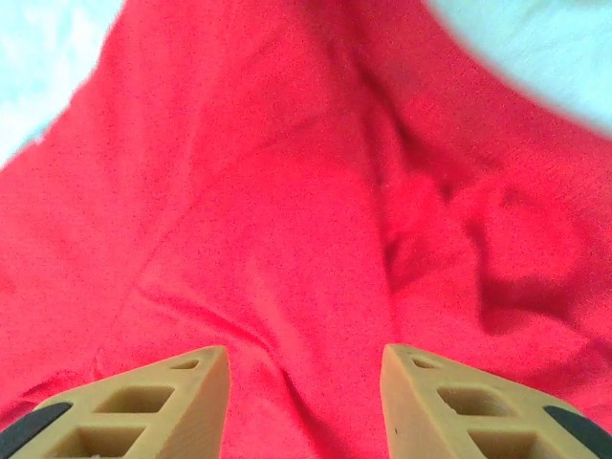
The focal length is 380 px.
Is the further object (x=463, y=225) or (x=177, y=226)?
(x=177, y=226)

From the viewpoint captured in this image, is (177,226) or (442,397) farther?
(177,226)

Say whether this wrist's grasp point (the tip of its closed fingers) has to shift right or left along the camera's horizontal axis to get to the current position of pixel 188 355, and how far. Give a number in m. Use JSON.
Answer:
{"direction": "left", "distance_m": 0.027}

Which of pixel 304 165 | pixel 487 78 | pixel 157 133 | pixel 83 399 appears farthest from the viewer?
pixel 157 133

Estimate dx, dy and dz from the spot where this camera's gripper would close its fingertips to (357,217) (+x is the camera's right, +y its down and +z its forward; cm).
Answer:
(2.1, -3.8, 6.2)

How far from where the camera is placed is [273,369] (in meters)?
0.180

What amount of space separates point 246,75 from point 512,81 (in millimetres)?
103

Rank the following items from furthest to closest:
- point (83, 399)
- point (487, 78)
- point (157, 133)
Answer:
point (157, 133)
point (487, 78)
point (83, 399)

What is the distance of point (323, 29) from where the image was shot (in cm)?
14.6

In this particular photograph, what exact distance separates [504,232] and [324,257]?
71 millimetres

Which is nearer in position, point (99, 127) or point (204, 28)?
point (204, 28)

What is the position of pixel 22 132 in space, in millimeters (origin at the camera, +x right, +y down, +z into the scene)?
(-154, -52, 204)

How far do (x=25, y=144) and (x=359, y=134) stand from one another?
0.604 ft

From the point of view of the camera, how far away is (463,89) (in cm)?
13.8

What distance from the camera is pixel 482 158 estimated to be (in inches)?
5.53

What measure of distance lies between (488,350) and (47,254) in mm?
228

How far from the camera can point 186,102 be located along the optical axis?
0.563ft

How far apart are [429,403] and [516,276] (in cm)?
10.1

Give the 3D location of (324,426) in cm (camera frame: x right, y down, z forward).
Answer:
(1.0, 9.5, 17.9)

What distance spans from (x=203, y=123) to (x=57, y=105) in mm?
88

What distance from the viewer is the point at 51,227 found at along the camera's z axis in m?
0.207

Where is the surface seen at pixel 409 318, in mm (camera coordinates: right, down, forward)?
(45, 39, 159)

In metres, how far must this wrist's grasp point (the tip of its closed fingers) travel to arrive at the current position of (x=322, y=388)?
0.088

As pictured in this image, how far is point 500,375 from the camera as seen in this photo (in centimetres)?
14.7

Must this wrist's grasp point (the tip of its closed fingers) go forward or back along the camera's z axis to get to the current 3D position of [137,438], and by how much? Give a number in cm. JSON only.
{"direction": "back", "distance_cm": 3.7}

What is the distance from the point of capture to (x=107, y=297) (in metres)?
0.204

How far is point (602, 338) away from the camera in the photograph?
5.46 inches
